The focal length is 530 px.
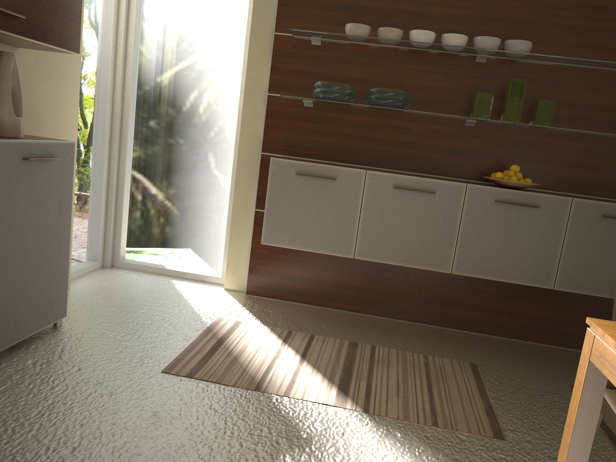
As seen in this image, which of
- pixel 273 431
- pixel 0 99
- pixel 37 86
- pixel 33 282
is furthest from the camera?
pixel 37 86

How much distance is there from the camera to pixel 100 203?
13.2 feet

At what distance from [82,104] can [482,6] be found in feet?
8.88

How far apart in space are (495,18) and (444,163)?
96 cm

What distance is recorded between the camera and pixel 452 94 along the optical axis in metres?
3.50

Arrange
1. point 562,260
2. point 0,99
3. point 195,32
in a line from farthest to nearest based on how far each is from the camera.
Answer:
point 195,32 → point 562,260 → point 0,99

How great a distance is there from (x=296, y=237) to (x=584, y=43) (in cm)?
218

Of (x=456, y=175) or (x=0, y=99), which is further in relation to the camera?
(x=456, y=175)

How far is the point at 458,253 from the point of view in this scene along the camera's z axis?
3.31 metres

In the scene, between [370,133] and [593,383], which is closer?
[593,383]

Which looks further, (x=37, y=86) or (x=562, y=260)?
(x=562, y=260)

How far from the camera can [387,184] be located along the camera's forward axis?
3.31m

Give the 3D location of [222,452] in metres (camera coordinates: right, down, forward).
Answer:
(-0.32, 0.83, 2.00)

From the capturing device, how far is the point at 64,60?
3.15 m

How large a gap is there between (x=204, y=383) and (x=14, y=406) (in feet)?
2.57

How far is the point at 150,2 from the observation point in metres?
3.86

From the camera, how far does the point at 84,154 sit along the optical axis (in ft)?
12.2

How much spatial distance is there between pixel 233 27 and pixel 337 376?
2.53 m

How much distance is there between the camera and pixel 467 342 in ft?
11.5

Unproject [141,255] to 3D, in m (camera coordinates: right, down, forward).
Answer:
(-1.31, 0.19, 4.18)

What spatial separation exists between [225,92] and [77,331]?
1946mm

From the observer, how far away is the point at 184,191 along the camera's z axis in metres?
4.05

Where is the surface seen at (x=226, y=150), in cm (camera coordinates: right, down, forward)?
(-60, -60, 395)
